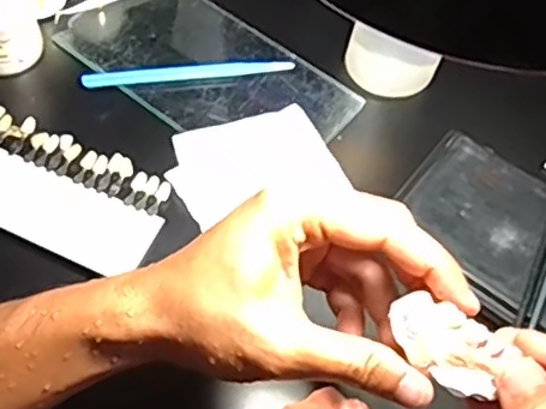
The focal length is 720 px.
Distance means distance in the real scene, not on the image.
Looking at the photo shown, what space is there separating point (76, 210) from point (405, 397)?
23.0 cm

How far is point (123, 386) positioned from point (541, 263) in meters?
0.241

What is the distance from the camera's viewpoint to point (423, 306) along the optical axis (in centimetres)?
29.4

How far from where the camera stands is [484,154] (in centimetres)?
46.1

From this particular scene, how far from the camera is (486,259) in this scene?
419 mm

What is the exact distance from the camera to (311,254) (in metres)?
0.334

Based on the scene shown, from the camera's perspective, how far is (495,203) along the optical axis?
0.440m

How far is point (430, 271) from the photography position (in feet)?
0.954

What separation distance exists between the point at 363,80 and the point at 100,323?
0.282m

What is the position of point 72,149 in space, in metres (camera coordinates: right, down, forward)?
(-0.129, -0.035, 0.444)

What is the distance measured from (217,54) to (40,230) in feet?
0.586

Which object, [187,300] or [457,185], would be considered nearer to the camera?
[187,300]

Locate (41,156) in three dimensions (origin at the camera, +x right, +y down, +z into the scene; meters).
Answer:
(-0.148, -0.030, 0.442)

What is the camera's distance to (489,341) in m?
0.293

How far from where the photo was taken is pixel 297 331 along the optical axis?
292mm

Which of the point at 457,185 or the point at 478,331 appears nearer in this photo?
the point at 478,331

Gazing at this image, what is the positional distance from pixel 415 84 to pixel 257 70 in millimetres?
107

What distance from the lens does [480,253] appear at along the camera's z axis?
1.381 feet

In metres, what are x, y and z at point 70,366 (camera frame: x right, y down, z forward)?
(-0.091, 0.072, 0.305)
